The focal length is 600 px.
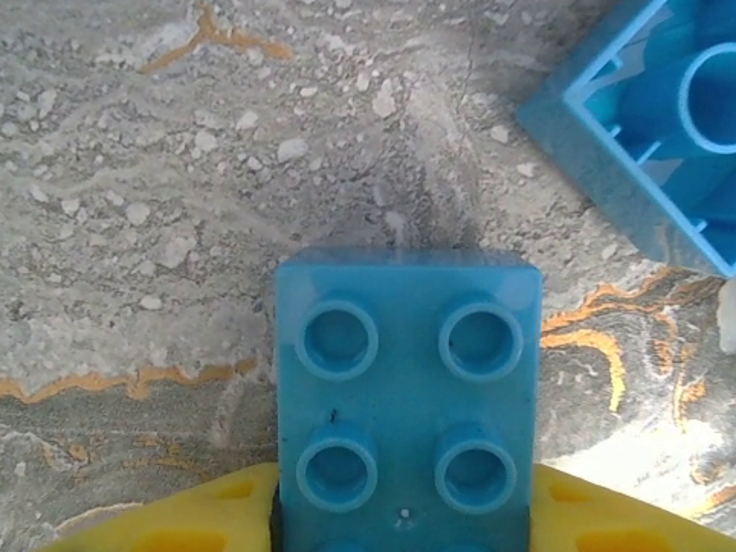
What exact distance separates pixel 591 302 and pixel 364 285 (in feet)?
0.14

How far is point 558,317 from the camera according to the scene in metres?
0.10

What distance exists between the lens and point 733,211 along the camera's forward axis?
3.07 inches

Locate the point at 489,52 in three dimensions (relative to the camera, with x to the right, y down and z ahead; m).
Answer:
(0.018, -0.034, 0.089)

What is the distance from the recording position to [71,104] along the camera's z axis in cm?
8.7

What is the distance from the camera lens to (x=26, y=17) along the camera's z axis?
85 mm

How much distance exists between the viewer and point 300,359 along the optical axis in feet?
0.23

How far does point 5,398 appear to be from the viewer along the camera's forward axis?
0.302 feet

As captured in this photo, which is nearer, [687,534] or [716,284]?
[687,534]

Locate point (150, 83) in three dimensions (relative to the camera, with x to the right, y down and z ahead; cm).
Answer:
(-3.1, -2.8, 8.7)

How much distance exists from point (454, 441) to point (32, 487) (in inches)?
2.67

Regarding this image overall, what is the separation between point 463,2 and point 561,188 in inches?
1.25

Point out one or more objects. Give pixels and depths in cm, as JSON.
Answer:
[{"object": "light blue lego", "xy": [406, 442], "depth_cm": 7.5}, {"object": "upside-down blue lego", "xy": [719, 92], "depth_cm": 7.5}]

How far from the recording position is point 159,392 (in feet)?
0.31

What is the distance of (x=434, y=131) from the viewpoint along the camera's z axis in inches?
3.56

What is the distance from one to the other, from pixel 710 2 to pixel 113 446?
109 mm

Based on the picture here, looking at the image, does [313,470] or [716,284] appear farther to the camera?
[716,284]
